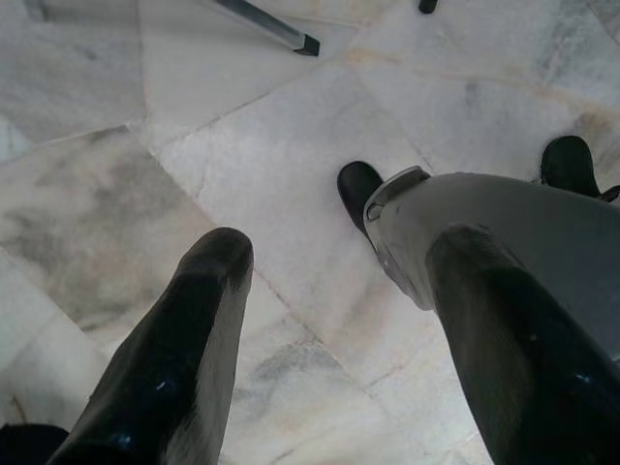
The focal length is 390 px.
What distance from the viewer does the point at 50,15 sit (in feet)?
1.819

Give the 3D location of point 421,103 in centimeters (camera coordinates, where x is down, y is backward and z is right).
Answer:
(-19.3, -57.0, 16.9)

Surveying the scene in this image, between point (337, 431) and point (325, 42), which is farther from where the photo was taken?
point (337, 431)

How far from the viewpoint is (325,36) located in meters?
0.556

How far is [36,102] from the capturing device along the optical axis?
0.577 m

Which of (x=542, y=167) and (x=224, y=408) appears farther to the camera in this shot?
(x=542, y=167)

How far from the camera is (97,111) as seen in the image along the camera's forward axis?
0.577 m

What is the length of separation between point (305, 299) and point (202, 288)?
0.556m

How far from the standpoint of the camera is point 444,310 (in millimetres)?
98

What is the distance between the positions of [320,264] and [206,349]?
0.549 metres

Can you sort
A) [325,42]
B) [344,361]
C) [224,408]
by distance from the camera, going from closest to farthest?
[224,408] < [325,42] < [344,361]

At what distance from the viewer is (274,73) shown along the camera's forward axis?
56.4 centimetres

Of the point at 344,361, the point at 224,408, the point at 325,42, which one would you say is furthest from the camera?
the point at 344,361

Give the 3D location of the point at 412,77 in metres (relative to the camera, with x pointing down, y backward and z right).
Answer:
(-0.230, -0.564, 0.153)

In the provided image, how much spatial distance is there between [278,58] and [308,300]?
0.370 m

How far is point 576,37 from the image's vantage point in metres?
0.552

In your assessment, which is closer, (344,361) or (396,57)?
(396,57)

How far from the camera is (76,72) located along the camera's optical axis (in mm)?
567

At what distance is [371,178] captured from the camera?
572 mm

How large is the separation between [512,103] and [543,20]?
12.1cm

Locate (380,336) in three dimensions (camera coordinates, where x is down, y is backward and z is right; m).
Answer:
(0.167, -0.621, 0.116)

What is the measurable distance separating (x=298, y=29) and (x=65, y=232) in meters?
0.480

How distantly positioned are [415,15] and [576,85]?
0.262 meters
